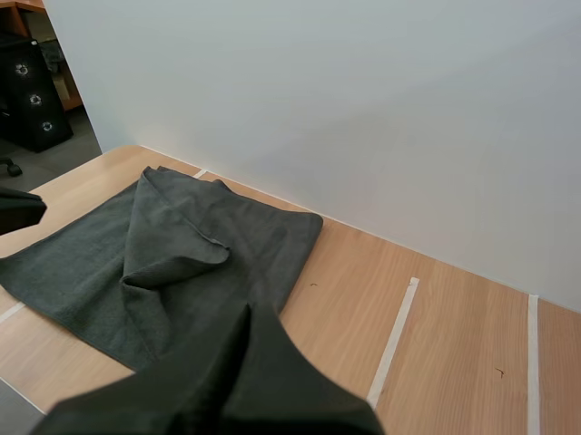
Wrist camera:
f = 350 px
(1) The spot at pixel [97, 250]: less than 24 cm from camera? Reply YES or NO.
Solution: NO
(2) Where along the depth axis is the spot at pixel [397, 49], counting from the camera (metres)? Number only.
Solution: 0.412
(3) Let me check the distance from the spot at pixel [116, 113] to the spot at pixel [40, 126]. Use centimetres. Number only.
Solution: 166.2
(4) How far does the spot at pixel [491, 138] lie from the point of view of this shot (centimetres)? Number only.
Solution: 41.8
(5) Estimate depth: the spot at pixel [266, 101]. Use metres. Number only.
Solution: 0.544
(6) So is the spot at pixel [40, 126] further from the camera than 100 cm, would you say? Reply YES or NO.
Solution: YES
